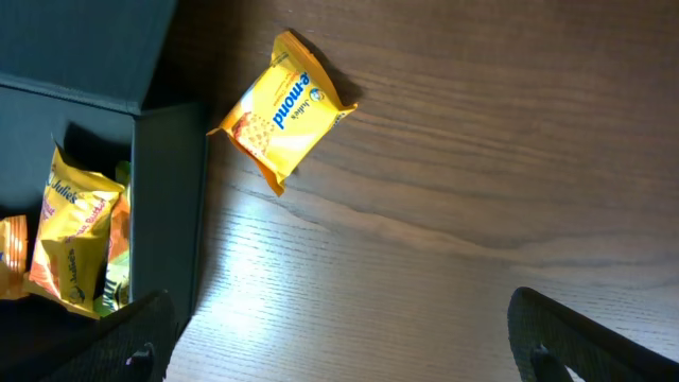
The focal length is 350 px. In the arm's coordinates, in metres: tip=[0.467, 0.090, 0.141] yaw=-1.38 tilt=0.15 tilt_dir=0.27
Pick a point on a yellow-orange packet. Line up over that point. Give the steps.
Yellow-orange packet: pixel (81, 195)
Where the gripper would land: (340, 180)
Offset right in the picture ≈ -0.160 m
Offset up in the picture ≈ -0.002 m
Picture right, in the arm's axes = (cos(yaw), sin(yaw)) = (cos(-1.38), sin(-1.38)) = (0.190, -0.982)
Picture up, in the arm's axes = (-sin(yaw), cos(yaw)) = (0.982, 0.190)
Move = offset right · picture right + offset up · picture up = -0.160 · (0.190, -0.982) + (-0.002) · (0.982, 0.190) = (-0.032, 0.157) m
Goal = tip + move = (0.467, 0.090) + (-0.032, 0.157) = (0.435, 0.247) m
Distance to move = √((-0.032)² + 0.157²) = 0.160 m
Lined up already (within 0.02 m)? 0.160 ≥ 0.02, so no
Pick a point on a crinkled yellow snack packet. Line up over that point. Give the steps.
Crinkled yellow snack packet: pixel (289, 110)
Where the gripper would land: (340, 180)
Offset right in the picture ≈ -0.030 m
Offset up in the picture ≈ 0.049 m
Picture right, in the arm's axes = (cos(yaw), sin(yaw)) = (cos(-1.38), sin(-1.38)) = (0.190, -0.982)
Picture up, in the arm's axes = (-sin(yaw), cos(yaw)) = (0.982, 0.190)
Move = offset right · picture right + offset up · picture up = -0.030 · (0.190, -0.982) + 0.049 · (0.982, 0.190) = (0.042, 0.039) m
Goal = tip + move = (0.467, 0.090) + (0.042, 0.039) = (0.509, 0.129) m
Distance to move = √(0.042² + 0.039²) = 0.057 m
Lined up already (within 0.02 m)? 0.057 ≥ 0.02, so no
